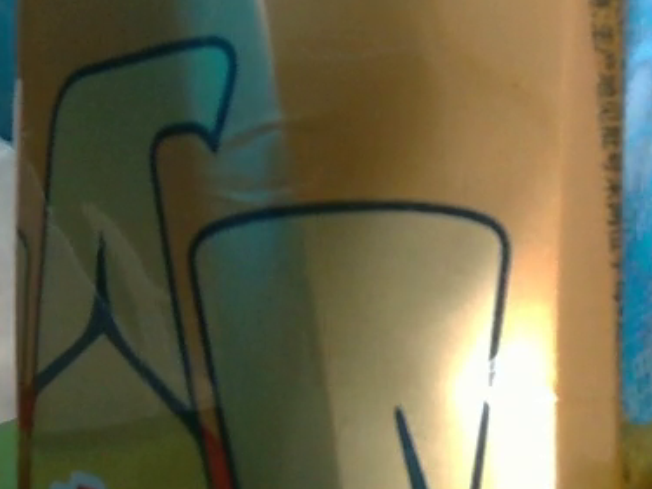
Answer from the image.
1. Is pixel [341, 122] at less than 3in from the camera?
yep
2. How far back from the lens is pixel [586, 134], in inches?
Roughly 2.3in from the viewpoint.
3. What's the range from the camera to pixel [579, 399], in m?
I'd estimate 0.058m.
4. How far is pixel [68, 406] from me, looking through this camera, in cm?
I'd estimate 6.5cm.
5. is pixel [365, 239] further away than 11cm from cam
nope
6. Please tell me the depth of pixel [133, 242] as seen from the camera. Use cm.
Roughly 6.1cm.
